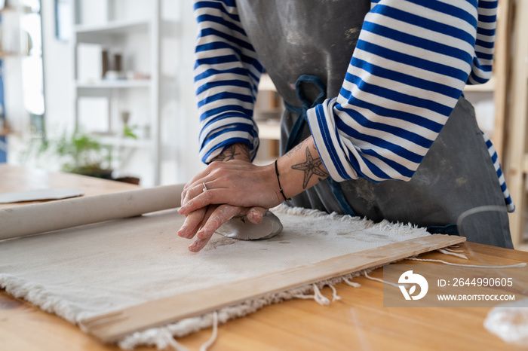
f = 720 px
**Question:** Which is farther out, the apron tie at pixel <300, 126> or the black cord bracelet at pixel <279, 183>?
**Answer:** apron tie

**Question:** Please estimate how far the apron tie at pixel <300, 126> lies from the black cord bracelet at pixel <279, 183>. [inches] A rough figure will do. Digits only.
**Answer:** 8

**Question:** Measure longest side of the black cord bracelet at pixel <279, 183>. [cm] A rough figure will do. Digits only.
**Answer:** 6

